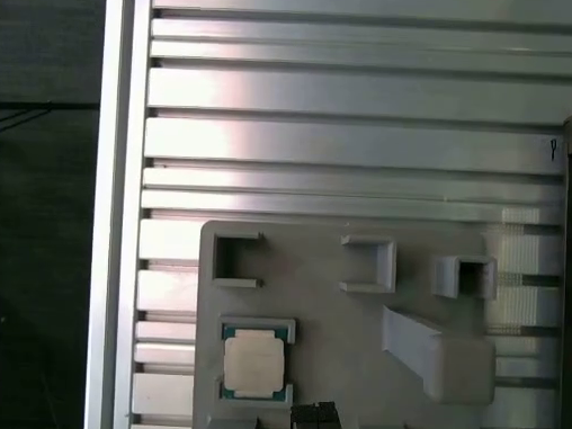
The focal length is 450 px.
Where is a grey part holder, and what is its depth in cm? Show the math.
Position in the image: (454, 367)
Opposite edges: (425, 393), (444, 334)
Size in pixels = sqrt((444 - 425)**2 + (393 - 334)**2) = 62 px
Physical size ~ 3.0 cm
Depth = focal length * physical size / size in pixels = 450 * 3.0 / 62 = 21.8 cm
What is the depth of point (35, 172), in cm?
120.6
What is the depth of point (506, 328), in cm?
34.5
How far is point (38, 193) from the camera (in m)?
1.203
